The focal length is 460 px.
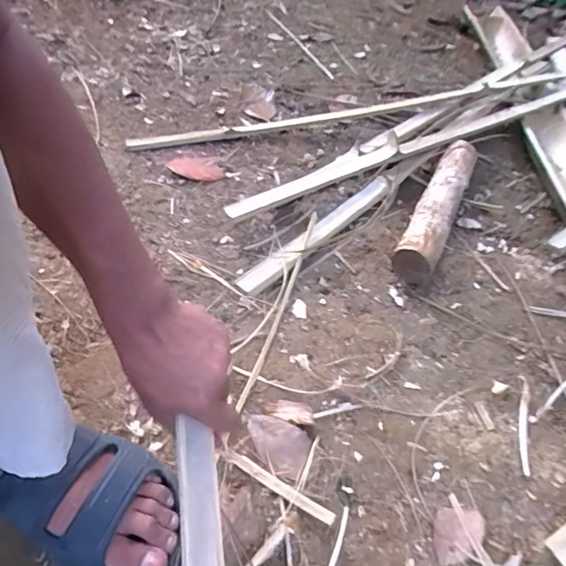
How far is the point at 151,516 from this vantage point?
41.6cm

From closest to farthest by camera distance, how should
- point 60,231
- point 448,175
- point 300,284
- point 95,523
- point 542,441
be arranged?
point 60,231 < point 95,523 < point 542,441 < point 300,284 < point 448,175

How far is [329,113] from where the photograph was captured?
35.36 inches

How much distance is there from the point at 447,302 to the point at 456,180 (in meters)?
0.217

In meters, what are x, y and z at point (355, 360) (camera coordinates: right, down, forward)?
(0.091, 0.098, 0.579)

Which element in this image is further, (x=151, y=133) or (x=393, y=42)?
(x=393, y=42)

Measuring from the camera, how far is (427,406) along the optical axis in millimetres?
541

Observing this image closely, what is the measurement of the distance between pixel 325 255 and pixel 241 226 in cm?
14.0

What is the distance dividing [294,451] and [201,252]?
1.041 feet

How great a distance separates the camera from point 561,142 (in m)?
0.855

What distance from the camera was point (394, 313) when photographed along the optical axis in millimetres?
630

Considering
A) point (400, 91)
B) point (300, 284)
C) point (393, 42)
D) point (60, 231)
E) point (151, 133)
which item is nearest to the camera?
point (60, 231)

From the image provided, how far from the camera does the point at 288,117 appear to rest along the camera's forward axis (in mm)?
900

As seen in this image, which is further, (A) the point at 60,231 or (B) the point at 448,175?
(B) the point at 448,175

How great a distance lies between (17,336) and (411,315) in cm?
49.3

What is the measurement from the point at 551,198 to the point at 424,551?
61.9cm

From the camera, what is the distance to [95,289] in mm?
342

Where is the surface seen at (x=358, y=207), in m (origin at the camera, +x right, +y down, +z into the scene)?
(0.123, -0.122, 0.741)

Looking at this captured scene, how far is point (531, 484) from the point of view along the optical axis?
0.492 metres

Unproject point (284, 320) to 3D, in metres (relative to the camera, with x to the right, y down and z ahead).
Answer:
(0.002, 0.050, 0.612)

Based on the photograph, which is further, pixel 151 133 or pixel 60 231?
pixel 151 133

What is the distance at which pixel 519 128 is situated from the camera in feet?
2.768

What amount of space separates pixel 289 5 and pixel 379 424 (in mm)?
1285
